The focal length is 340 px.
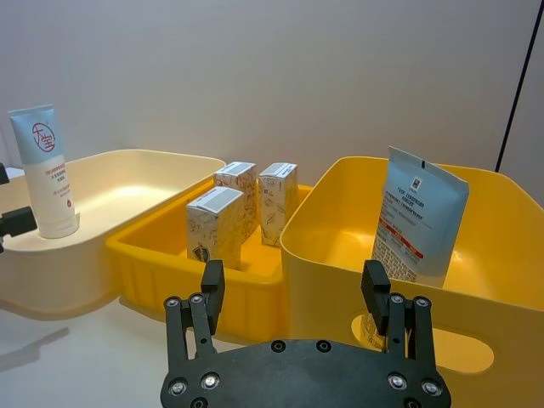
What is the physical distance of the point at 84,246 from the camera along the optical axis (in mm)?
304

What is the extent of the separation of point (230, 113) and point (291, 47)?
5.55 inches

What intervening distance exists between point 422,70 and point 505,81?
0.096m

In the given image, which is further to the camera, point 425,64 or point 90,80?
point 90,80

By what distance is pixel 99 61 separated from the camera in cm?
59.8

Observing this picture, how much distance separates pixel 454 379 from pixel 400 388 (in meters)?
0.129

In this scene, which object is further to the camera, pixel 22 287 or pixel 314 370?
pixel 22 287

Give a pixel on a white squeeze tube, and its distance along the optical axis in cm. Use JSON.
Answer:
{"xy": [42, 170], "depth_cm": 42.3}

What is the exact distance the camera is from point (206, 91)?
1.786 feet

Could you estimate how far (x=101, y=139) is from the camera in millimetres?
666

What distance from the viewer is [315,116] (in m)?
0.496

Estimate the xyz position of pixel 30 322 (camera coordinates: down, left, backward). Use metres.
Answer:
(0.114, 0.233, -0.317)

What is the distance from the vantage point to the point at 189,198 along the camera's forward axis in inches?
16.92

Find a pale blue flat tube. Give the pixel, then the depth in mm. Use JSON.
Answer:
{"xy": [418, 217], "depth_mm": 206}

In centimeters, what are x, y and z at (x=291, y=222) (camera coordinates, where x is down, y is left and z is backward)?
(1.4, -1.5, -26.5)

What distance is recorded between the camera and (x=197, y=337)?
5.19 inches

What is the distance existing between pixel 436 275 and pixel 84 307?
0.318 m

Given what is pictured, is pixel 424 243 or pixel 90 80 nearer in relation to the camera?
pixel 424 243

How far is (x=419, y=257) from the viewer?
0.205 meters
